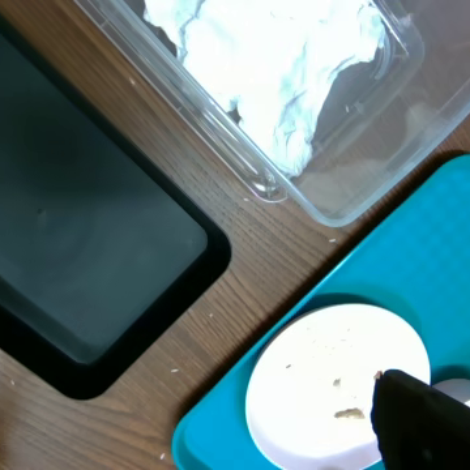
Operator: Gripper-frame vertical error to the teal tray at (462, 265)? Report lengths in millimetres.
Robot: Down by 136 millimetres.
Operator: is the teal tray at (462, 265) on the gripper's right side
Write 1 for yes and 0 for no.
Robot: 1
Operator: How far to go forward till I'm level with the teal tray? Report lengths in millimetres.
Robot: 290 millimetres.
